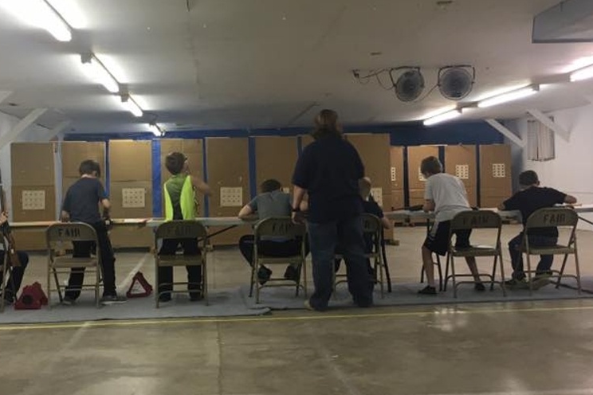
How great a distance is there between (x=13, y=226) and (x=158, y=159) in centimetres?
634

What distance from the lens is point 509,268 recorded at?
8.36 metres

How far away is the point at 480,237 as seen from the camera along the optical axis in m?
13.1

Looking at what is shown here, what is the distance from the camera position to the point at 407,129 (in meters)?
18.3

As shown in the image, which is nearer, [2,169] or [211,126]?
[2,169]

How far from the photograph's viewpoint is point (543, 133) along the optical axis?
15.9 metres

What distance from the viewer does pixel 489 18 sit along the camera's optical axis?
6.59 meters

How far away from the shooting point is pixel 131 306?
5824mm

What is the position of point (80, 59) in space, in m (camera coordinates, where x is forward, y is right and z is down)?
(7.45, -2.76, -1.77)

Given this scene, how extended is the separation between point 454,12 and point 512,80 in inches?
189

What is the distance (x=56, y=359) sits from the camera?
4.08m

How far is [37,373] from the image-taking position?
378 centimetres

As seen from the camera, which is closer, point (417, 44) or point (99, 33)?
point (99, 33)

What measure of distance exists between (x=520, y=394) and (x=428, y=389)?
47 centimetres

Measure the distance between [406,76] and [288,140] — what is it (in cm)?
365

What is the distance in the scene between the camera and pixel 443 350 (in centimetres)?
429

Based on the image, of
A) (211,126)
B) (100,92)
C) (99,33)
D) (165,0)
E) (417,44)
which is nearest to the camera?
(165,0)

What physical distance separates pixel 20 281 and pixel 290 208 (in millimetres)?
2940

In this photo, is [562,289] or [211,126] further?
[211,126]

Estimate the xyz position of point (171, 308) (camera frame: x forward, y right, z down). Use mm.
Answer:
(5704, -1191, 1056)

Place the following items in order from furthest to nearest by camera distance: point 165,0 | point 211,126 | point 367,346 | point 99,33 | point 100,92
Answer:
point 211,126 > point 100,92 > point 99,33 > point 165,0 > point 367,346

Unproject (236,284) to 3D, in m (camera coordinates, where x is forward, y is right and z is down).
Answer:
(7.18, -0.72, 1.03)

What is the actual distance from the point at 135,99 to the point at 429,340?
819 centimetres
